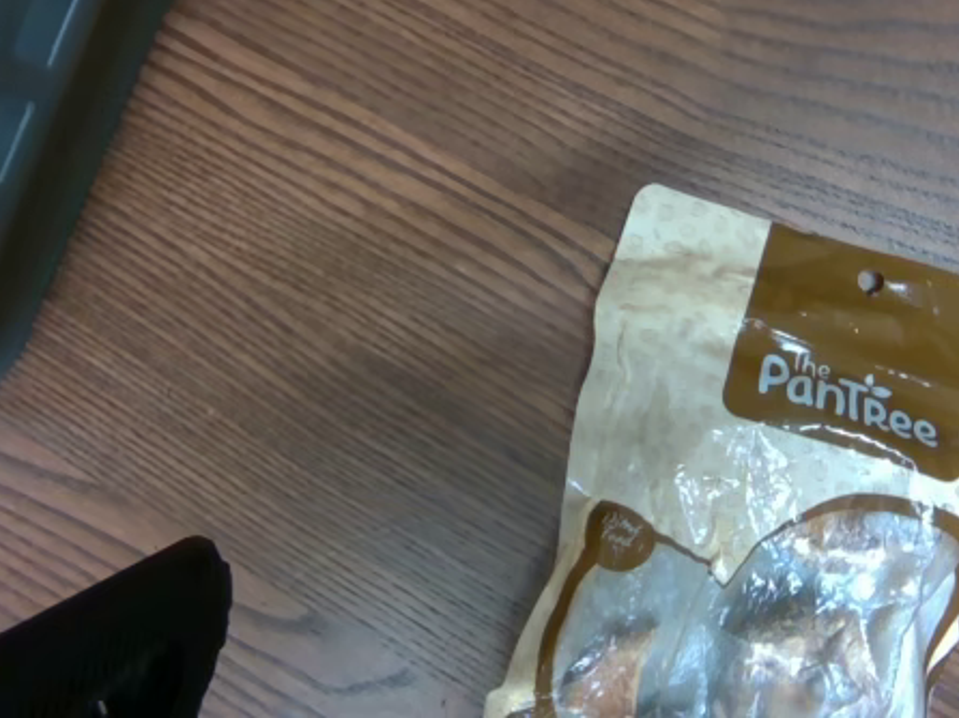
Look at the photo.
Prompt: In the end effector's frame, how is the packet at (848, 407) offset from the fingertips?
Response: 7.5 centimetres right, 3.4 centimetres down and 9.8 centimetres forward.

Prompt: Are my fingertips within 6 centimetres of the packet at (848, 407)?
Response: No.

